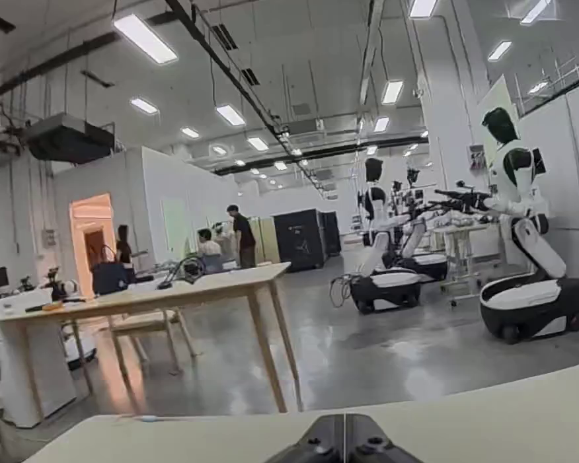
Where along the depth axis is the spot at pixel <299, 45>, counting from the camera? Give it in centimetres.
764.1 cm

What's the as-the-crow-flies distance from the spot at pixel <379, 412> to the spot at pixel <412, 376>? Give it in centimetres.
135.2 cm

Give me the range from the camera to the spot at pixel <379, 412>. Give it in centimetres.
81.9 cm

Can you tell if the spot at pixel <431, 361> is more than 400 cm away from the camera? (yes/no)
No

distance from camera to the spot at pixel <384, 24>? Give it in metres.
6.406 m

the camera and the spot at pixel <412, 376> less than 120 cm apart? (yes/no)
No

